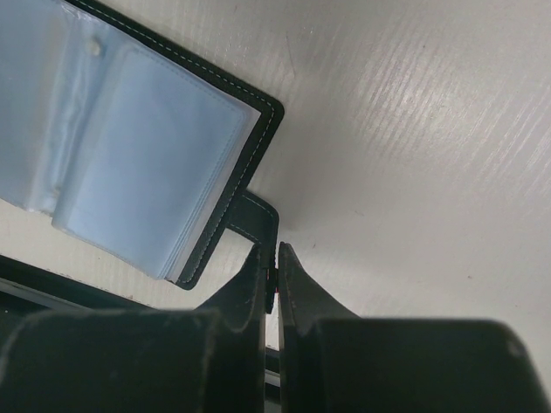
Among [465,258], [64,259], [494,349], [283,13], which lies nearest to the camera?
[494,349]

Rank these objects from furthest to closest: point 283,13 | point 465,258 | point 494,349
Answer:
point 465,258 > point 283,13 > point 494,349

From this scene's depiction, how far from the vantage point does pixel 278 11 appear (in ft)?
0.408

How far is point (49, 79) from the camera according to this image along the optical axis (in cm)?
13.7

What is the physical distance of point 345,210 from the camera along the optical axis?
0.152 m

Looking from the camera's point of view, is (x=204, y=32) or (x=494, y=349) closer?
(x=494, y=349)

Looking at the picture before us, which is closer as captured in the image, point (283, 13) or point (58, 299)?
point (283, 13)

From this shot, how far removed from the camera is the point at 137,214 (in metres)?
0.157

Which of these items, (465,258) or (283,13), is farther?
(465,258)

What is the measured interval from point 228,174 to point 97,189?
0.205ft

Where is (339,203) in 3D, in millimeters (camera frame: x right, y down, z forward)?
(28, -2, 151)

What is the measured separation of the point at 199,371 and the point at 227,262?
0.467 ft

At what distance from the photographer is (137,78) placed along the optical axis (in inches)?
5.22

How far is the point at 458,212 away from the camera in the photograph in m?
0.146

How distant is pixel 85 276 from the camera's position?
18.7 centimetres

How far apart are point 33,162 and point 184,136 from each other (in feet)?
0.251

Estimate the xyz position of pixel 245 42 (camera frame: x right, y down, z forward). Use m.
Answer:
(-0.011, -0.063, 0.130)

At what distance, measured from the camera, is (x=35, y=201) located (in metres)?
0.167

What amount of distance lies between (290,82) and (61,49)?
3.54 inches

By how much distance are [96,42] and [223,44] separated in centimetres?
4.8

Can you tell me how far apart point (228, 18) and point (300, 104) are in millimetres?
41

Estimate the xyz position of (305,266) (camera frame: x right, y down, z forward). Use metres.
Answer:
(0.015, 0.029, 0.167)

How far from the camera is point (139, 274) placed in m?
0.181
